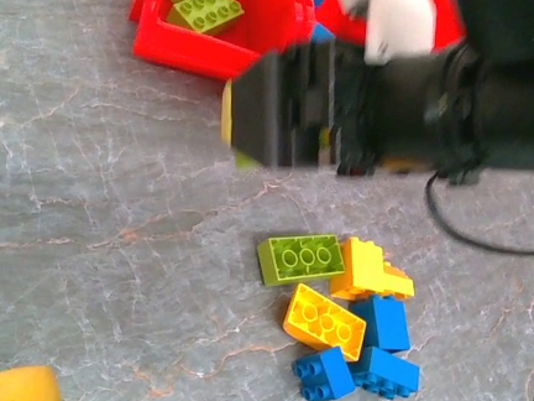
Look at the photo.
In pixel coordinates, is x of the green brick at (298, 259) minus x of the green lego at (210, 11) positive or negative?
Positive.
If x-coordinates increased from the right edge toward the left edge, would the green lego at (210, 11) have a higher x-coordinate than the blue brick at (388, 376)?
Yes.
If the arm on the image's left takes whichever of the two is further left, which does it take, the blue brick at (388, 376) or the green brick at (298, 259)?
The green brick.
